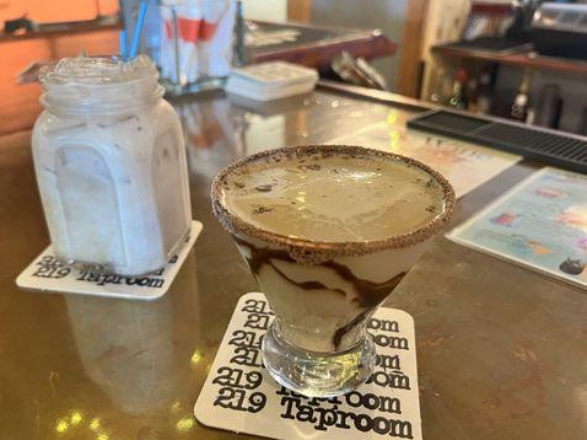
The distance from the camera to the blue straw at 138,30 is 0.57m.
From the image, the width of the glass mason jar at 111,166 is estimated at 0.09m.
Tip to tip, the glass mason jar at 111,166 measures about 0.13m.
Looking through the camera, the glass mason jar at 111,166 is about 0.51m away.
